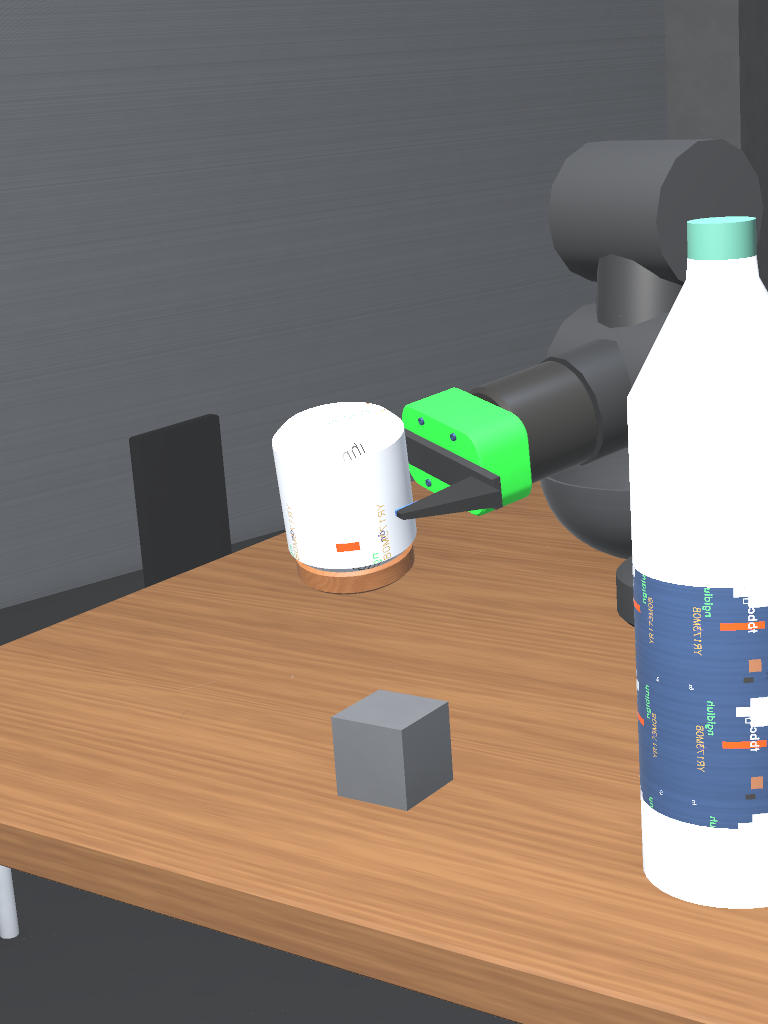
The jar lies at roughly 973 millimeters from the camera.
Side to side, the width of the jar is about 76 millimeters.
The length of the jar is about 114 millimeters.
The width across the block works out to 64 millimeters.
Seen from the camera, of the bottle and the block the further one is the block.
